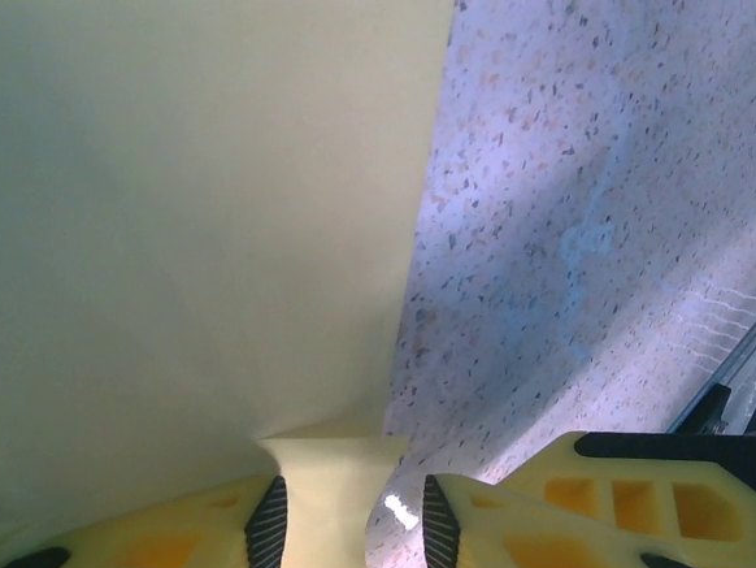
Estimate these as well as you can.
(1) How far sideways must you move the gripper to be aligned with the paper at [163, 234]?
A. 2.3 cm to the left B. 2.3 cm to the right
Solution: A. 2.3 cm to the left
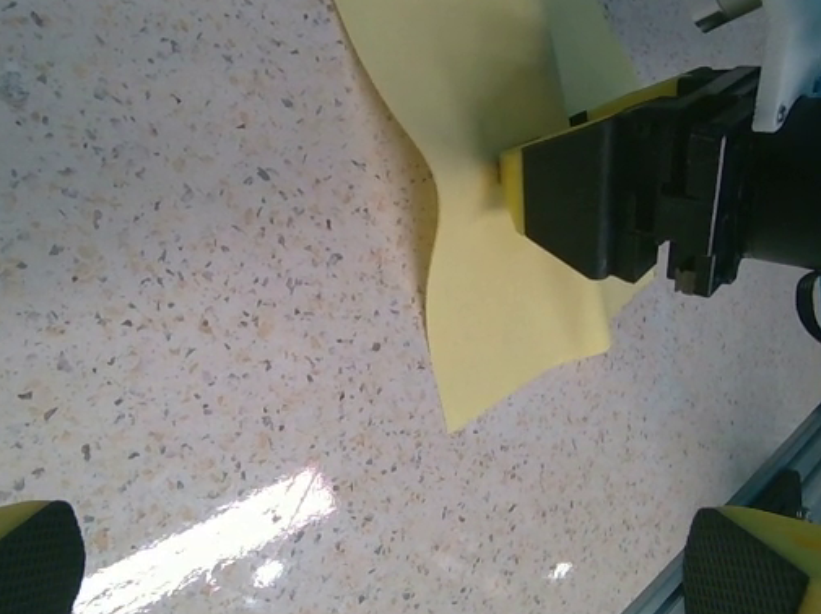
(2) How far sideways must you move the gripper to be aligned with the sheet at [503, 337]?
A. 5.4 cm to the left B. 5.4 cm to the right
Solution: B. 5.4 cm to the right
